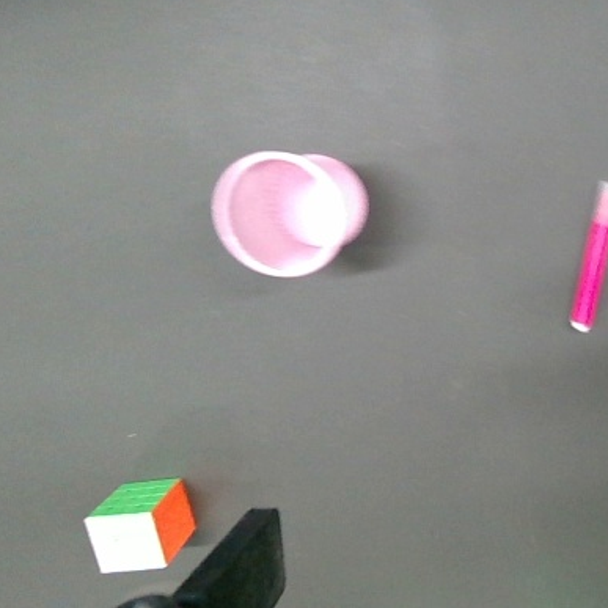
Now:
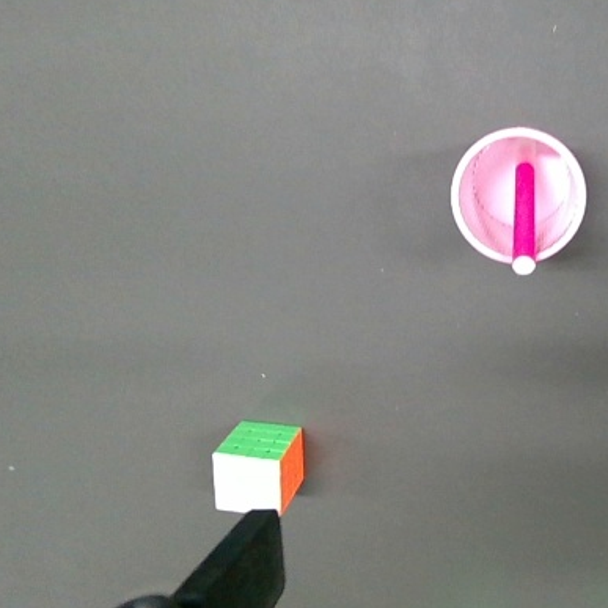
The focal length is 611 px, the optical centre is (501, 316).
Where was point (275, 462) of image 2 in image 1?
[147, 515]
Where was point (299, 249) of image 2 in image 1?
[132, 307]
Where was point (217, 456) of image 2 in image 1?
[90, 520]
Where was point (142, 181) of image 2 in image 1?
out of view
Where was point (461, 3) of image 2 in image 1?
[216, 54]
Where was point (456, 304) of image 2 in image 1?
[289, 329]
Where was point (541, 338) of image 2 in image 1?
[376, 345]
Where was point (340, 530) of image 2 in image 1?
hidden
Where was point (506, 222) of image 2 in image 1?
[309, 242]
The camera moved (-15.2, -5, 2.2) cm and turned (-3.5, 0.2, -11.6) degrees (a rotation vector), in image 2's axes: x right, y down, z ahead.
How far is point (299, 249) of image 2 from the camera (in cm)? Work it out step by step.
Same point in image 1: (132, 307)
Lens distortion: small
With the camera's turn undone = (132, 307) rotated by (3.5, -0.2, 11.6) degrees = (140, 195)
Parallax in x = 140 − 299 = -159 px
Pixels from centre = 140 − 501 = -361 px
Depth = (focal length × move right − pixels from centre × move ahead) ÷ parallax = (611 × (-15.2) − (-361) × 2.2) ÷ (-159) = (-9287.2 − (-794.2)) ÷ (-159) = -8493 ÷ (-159) = 53.4 cm
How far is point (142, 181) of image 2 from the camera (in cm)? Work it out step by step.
Same point in image 1: out of view, so can't triangulate
Estimated depth ≈ 51.3 cm
